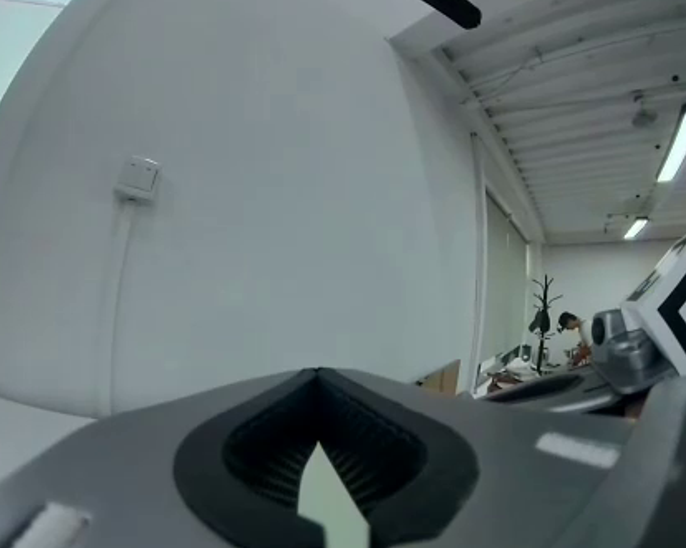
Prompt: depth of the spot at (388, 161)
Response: approximately 95.5 centimeters

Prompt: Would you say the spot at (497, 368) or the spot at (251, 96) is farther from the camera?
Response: the spot at (497, 368)

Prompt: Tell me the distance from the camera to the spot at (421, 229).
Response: approximately 112.5 centimeters

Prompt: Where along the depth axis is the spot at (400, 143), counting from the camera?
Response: approximately 102.3 centimeters

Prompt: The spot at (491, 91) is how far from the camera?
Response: approximately 153.1 centimeters

